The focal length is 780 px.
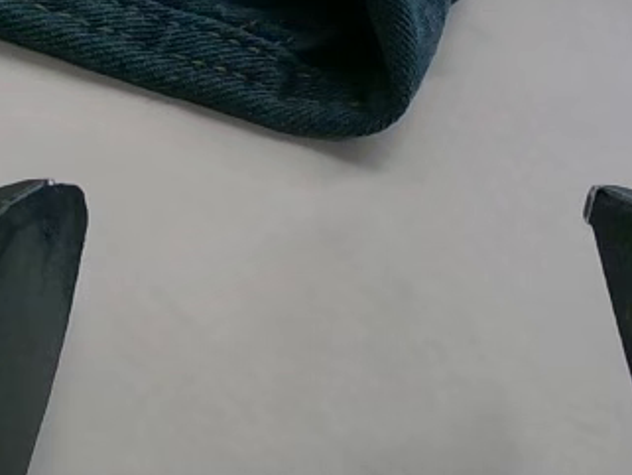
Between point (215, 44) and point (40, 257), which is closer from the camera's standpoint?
point (40, 257)

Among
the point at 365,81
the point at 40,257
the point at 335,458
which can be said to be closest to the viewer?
the point at 40,257

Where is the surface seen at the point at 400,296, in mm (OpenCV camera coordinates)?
(14, 10, 134)

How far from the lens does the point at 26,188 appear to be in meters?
0.09

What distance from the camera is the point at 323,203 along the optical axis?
0.14 m

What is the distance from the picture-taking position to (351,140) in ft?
0.48

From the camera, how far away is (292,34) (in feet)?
0.49

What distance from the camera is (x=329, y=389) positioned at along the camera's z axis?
121mm

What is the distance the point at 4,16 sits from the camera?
12.9 cm

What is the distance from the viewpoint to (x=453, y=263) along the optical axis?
0.14m

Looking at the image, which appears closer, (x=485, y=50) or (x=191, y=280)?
(x=191, y=280)

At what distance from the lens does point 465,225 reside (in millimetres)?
147

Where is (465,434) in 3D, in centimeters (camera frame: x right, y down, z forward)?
(2.3, 3.0, 12.4)

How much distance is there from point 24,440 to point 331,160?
0.08 m

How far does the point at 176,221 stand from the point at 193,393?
28 millimetres

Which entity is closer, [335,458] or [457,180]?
[335,458]

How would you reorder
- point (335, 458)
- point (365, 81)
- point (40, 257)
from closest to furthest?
point (40, 257)
point (335, 458)
point (365, 81)

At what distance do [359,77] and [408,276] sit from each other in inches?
1.62

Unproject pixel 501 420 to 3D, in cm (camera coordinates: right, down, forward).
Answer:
(2.9, 2.9, 12.7)

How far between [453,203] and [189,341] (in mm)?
59

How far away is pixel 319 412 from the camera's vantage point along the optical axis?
0.12 meters

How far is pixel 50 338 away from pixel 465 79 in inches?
4.50

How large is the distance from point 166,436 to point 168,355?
0.01m
